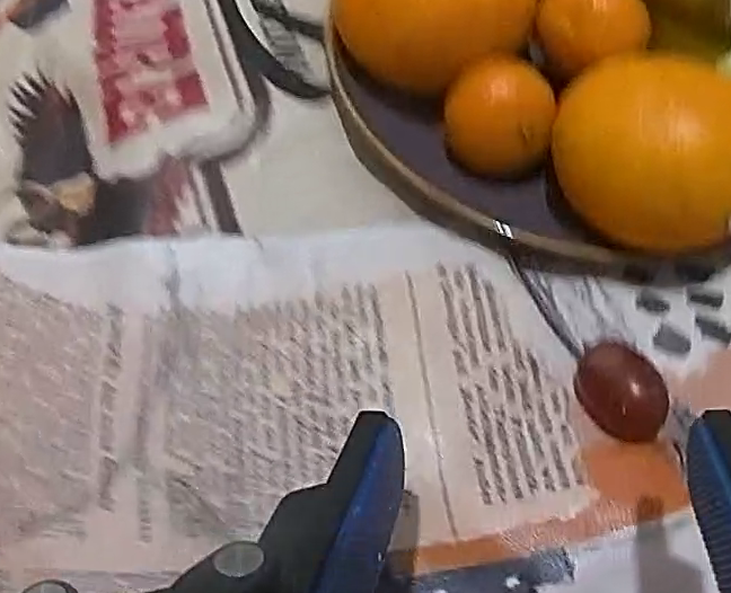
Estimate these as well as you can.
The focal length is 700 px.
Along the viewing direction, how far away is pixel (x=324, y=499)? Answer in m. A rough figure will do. ~0.10 m
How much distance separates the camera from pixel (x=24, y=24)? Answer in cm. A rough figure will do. ~25 cm
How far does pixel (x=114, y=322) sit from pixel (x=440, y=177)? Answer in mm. ~104 mm
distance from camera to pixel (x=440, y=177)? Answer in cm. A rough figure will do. ~20 cm
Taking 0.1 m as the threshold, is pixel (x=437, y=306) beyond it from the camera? yes
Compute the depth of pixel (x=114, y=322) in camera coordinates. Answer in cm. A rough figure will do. ~19 cm
